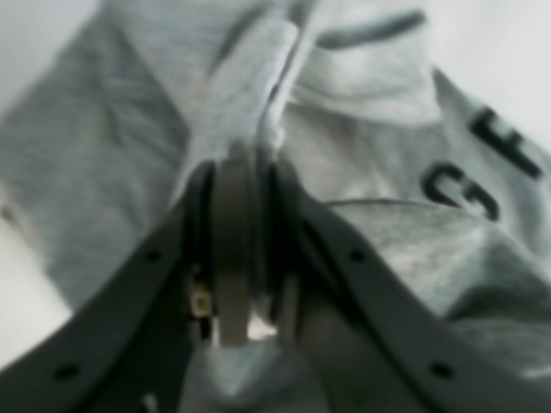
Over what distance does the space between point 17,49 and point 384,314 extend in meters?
0.247

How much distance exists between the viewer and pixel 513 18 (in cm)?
21.7

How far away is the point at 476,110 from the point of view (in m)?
0.208

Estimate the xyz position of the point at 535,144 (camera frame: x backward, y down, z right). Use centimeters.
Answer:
(-21.1, -2.9, 12.2)

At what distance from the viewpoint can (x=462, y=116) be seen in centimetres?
20.4

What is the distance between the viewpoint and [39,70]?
0.229 meters

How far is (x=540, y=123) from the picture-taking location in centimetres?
21.4

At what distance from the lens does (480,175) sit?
7.67 inches

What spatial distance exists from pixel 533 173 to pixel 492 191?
0.092ft

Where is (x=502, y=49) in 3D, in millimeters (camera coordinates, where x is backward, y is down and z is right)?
(-217, -76, 109)

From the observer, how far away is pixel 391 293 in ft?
0.244

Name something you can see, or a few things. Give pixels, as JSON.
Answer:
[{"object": "t-shirt", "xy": [103, 151]}]

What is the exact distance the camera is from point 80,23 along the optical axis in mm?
229
